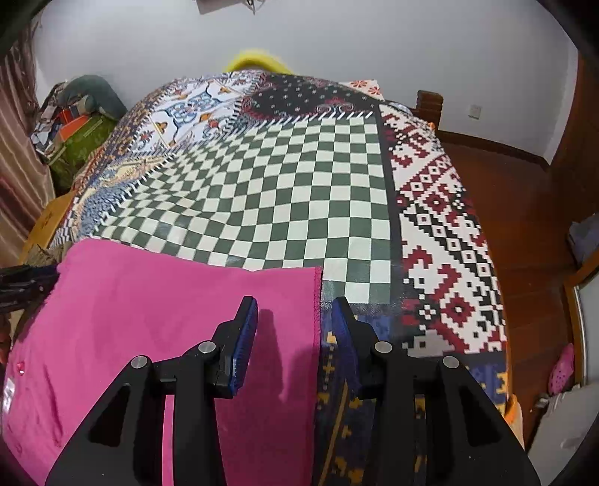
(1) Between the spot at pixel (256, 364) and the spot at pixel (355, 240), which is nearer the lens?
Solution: spot at pixel (256, 364)
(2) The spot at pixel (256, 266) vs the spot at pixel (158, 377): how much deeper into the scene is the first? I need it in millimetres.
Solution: 98
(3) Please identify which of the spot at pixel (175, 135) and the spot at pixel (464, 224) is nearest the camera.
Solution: spot at pixel (464, 224)
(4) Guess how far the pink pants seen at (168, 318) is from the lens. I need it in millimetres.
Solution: 128
